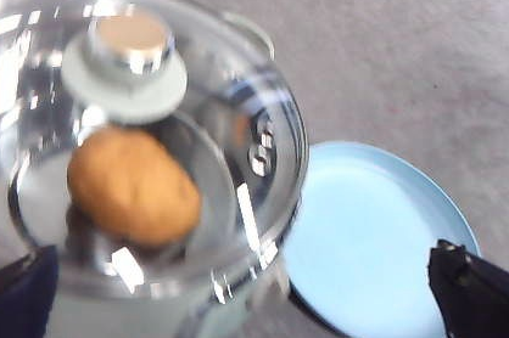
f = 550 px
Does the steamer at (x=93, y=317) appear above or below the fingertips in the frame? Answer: Below.
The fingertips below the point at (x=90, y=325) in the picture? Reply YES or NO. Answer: NO.
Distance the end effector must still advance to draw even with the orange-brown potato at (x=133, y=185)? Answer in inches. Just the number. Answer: 8.1
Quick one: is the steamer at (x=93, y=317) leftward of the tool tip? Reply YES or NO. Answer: YES.
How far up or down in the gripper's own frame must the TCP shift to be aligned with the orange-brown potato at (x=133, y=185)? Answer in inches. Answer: down 2.9
